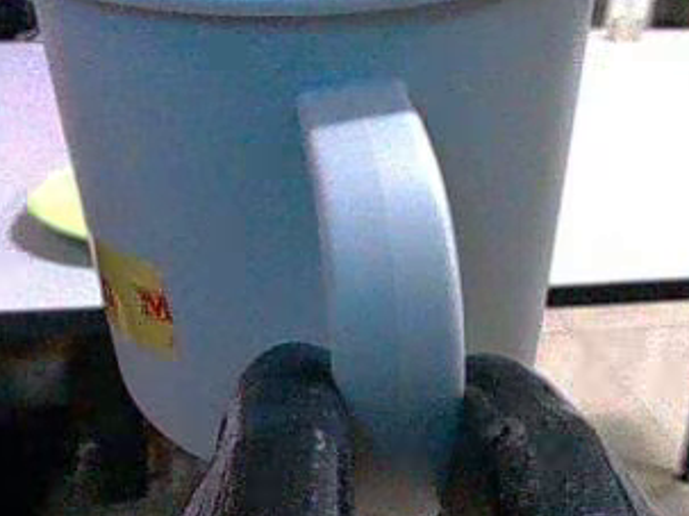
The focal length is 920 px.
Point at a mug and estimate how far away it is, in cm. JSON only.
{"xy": [314, 42], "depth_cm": 9.6}
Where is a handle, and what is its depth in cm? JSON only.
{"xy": [392, 267], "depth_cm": 8.4}
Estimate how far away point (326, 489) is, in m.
0.07
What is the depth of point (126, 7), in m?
0.10
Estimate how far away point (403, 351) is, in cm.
8.5
